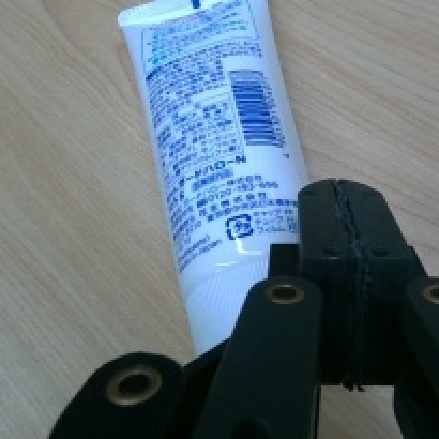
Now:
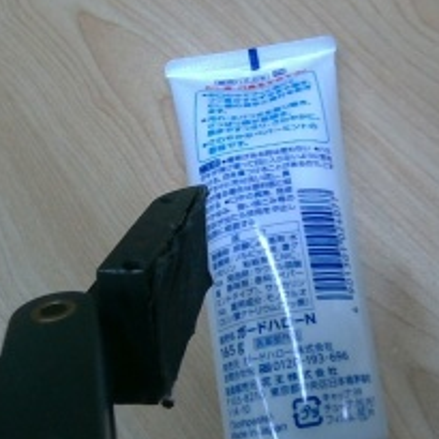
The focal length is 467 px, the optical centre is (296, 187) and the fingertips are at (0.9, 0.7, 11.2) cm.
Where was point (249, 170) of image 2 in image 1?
[186, 66]
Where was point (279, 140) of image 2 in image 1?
[212, 41]
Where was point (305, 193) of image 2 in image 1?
[235, 73]
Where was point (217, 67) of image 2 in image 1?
[163, 11]
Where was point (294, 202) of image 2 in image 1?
[225, 80]
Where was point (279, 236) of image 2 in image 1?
[212, 105]
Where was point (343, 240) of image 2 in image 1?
[273, 107]
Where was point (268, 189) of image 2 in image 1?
[203, 76]
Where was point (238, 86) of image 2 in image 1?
[182, 20]
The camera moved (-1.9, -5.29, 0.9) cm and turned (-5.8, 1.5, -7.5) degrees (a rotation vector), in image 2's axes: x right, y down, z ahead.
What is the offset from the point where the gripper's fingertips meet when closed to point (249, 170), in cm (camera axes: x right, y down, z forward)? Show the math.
Same point in image 1: (186, 66)
Lens distortion: small
With the camera's turn undone = (186, 66) rotated by (5.8, -1.5, 7.5) degrees = (190, -2)
Shift in y = -2 - 170 = -172 px
Pixels from centre = -2 - 187 = -189 px
Depth = (focal length × move down - pixels from centre × move ahead) / shift = (467 × (-5.29) - (-189) × 0.9) / (-172) = (-2470.43 - (-170.1)) / (-172) = -2300.33 / (-172) = 13.4 cm
Right of the camera = (x - centre x) × depth / focal length = (249 - 296) × 13.4 / 467 = -1.3 cm
Down from the camera = (y - centre y) × depth / focal length = (170 - 187) × 13.4 / 467 = -0.5 cm
Offset = (right, down, depth) - fingertips = (-1.3, -0.5, 13.4) - (0.9, 0.7, 11.2) = (-2.2, -1.2, 2.2) cm
Between the fingers? no
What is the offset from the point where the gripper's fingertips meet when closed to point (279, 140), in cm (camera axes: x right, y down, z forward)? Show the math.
Same point in image 1: (212, 41)
Lens distortion: small
With the camera's turn undone = (212, 41) rotated by (5.8, -1.5, 7.5) degrees = (220, -25)
Shift in y = -25 - 140 = -165 px
Pixels from centre = -25 - 187 = -212 px
Depth = (focal length × move down - pixels from centre × move ahead) / shift = (467 × (-5.29) - (-212) × 0.9) / (-165) = (-2470.43 - (-190.8)) / (-165) = -2279.63 / (-165) = 13.8 cm
Right of the camera = (x - centre x) × depth / focal length = (279 - 296) × 13.8 / 467 = -0.5 cm
Down from the camera = (y - centre y) × depth / focal length = (140 - 187) × 13.8 / 467 = -1.4 cm
Offset = (right, down, depth) - fingertips = (-0.5, -1.4, 13.8) - (0.9, 0.7, 11.2) = (-1.4, -2.1, 2.6) cm
Between the fingers? no
